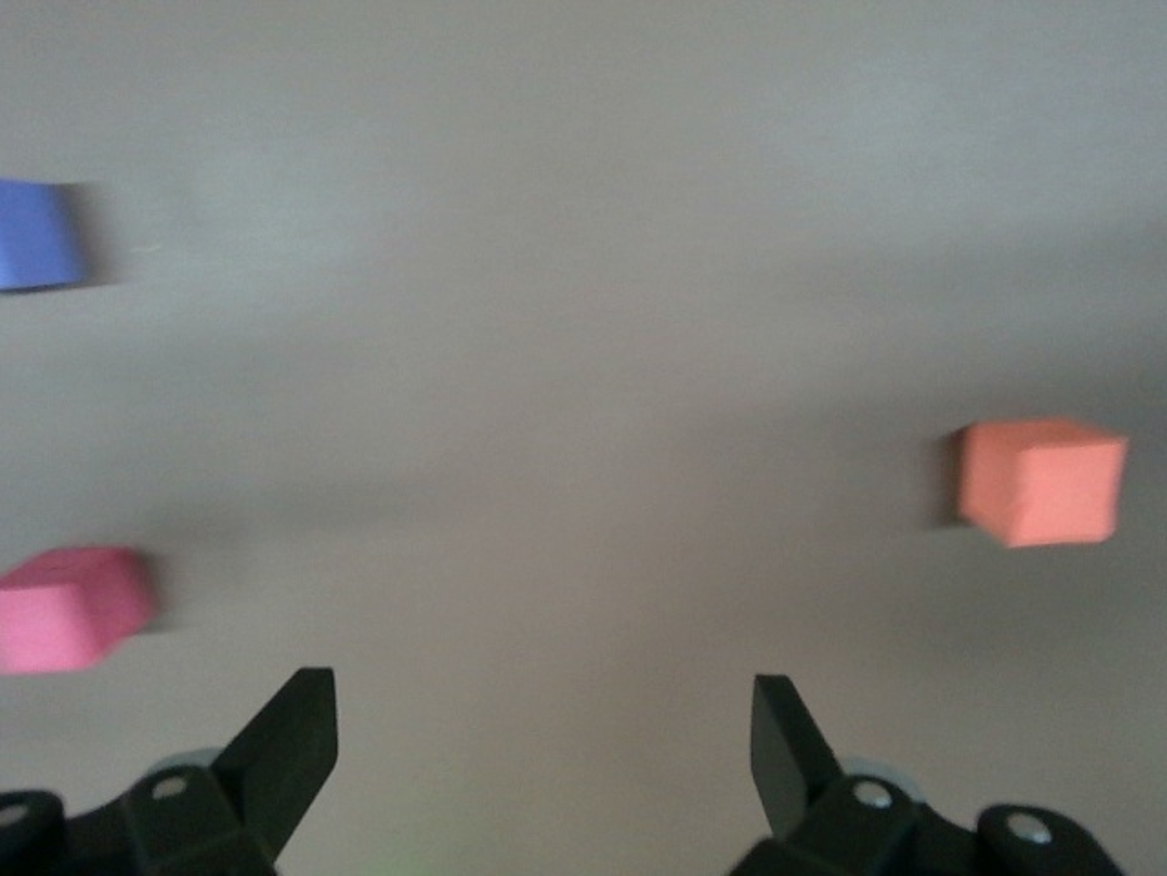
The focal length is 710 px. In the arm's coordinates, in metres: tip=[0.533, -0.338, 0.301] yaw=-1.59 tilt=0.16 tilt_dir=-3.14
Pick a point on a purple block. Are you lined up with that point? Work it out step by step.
Purple block: at (39, 241)
Spot straight below the gripper: (571, 425)
Error right in the picture ≈ -0.311 m
Error up in the picture ≈ 0.122 m
Picture right, in the arm's axes = (cos(yaw), sin(yaw)) = (cos(-1.59), sin(-1.59)) = (-0.019, -1.000)
Picture up, in the arm's axes = (-sin(yaw), cos(yaw)) = (1.000, -0.019)
Move = error right * picture right + error up * picture up = -0.311 * (-0.019, -1.000) + 0.122 * (1.000, -0.019) = (0.128, 0.309) m
New position = tip + move = (0.533, -0.338) + (0.128, 0.309) = (0.661, -0.029) m
Distance to move = sqrt(0.128^2 + 0.309^2) = 0.334 m
Lined up (within 0.02 m)? 0.334 >= 0.02, so no
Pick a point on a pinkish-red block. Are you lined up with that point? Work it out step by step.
Pinkish-red block: at (75, 601)
Spot straight below the gripper: (571, 425)
Error right in the picture ≈ -0.315 m
Error up in the picture ≈ -0.097 m
Picture right, in the arm's axes = (cos(yaw), sin(yaw)) = (cos(-1.59), sin(-1.59)) = (-0.019, -1.000)
Picture up, in the arm's axes = (-sin(yaw), cos(yaw)) = (1.000, -0.019)
Move = error right * picture right + error up * picture up = -0.315 * (-0.019, -1.000) + (-0.097) * (1.000, -0.019) = (-0.091, 0.317) m
New position = tip + move = (0.533, -0.338) + (-0.091, 0.317) = (0.442, -0.021) m
Distance to move = sqrt((-0.091)^2 + 0.317^2) = 0.330 m
Lined up (within 0.02 m)? 0.330 >= 0.02, so no
